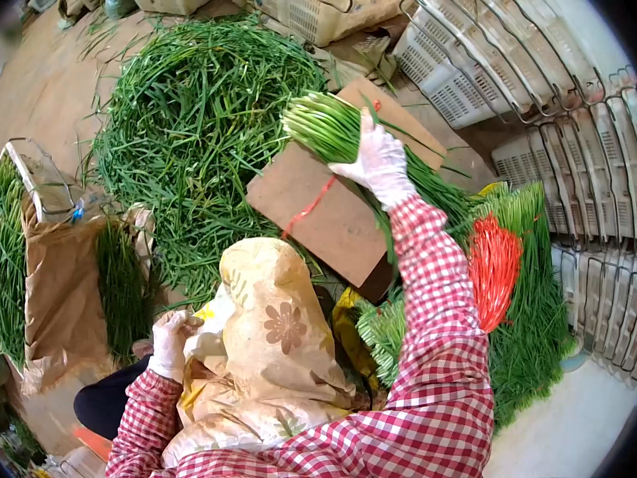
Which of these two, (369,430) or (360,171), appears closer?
(369,430)

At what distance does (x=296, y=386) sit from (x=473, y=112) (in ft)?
3.00

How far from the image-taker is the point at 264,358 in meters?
0.25

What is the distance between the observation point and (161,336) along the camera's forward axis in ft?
1.04

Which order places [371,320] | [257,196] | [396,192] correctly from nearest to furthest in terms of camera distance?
[396,192] → [257,196] → [371,320]

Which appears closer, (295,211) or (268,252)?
(268,252)

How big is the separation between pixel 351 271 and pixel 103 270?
2.347 ft

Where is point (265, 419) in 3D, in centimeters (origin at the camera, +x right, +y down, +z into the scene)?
(-5.6, 20.6, 21.8)

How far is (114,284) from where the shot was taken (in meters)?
0.54

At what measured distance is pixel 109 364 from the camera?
1.801 feet

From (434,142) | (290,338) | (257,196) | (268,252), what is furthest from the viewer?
(434,142)

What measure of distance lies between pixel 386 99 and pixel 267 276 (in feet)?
1.41

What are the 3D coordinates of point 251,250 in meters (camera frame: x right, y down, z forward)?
(-0.087, 0.015, 0.309)

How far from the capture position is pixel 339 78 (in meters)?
0.66

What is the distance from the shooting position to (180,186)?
519 millimetres

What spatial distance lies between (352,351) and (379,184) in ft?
1.91

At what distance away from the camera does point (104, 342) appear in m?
0.55

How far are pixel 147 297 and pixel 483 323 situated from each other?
982 millimetres

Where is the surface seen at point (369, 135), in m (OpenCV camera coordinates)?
(0.080, -0.160, 0.349)

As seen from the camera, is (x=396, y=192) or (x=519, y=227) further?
(x=519, y=227)

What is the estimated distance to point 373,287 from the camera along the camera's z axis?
23.64 inches

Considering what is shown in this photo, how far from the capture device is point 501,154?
2.538ft

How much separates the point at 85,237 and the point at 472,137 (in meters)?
1.51
